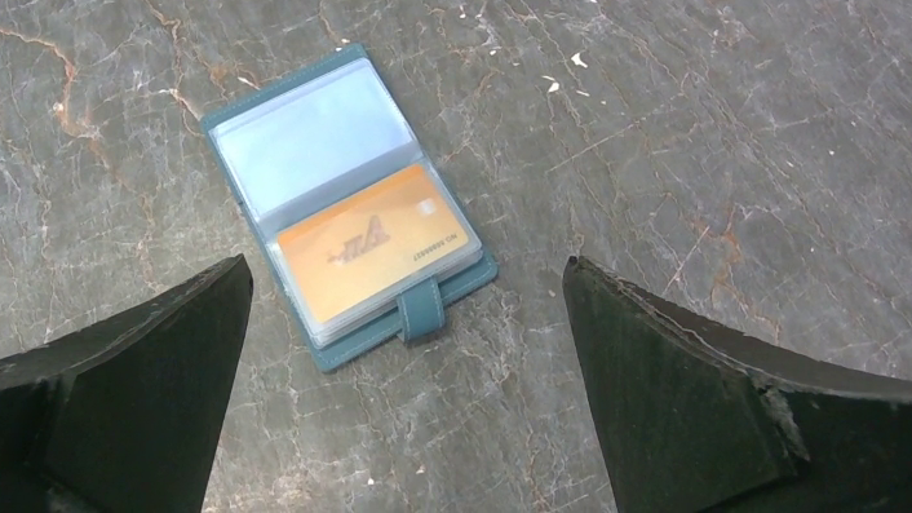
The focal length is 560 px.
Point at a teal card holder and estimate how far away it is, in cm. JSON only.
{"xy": [408, 319], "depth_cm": 26.8}
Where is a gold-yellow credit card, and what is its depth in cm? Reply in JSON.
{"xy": [389, 229], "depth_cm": 28.5}
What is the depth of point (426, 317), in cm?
27.0
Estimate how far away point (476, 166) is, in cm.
31.4
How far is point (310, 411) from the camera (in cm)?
27.1
